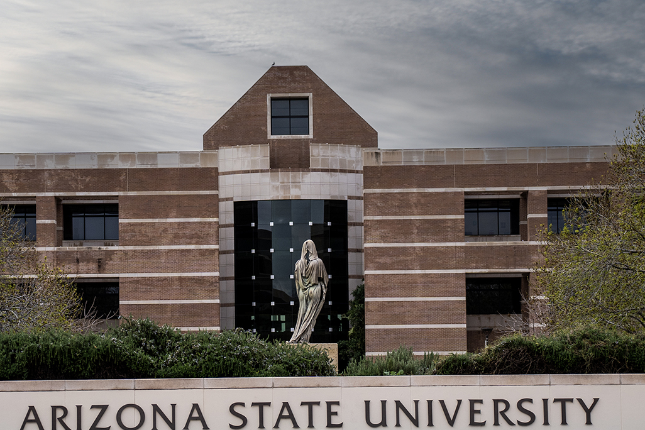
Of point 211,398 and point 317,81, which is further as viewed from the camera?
point 317,81

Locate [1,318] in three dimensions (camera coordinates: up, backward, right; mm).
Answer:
(-2920, -28567, -9085)

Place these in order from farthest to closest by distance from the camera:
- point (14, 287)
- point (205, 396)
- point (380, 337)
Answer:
point (380, 337) → point (14, 287) → point (205, 396)

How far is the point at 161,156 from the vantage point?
1766 inches

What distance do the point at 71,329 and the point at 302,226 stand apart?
1454 centimetres

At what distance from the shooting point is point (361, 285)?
150 feet

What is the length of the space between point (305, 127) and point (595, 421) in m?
34.4

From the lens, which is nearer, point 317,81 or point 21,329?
point 21,329

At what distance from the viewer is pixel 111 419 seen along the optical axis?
16.8 metres

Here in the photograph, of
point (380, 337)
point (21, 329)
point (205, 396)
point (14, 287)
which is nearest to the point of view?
point (205, 396)

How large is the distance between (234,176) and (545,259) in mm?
15179

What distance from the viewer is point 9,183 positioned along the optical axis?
44.3m

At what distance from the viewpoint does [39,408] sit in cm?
1668

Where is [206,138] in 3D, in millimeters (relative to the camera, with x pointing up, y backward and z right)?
(3749, -50605, -5723)

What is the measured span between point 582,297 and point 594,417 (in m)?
10.1

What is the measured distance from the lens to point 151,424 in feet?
55.2

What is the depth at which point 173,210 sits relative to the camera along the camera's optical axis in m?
44.5

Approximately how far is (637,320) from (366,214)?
54.1 feet

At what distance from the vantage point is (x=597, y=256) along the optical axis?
25.8 meters

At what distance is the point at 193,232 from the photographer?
44.3 meters

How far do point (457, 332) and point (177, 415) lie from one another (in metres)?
27.9

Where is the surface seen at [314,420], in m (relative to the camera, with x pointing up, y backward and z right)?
(-3.46, -17.13, -0.13)

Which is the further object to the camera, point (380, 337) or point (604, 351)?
point (380, 337)
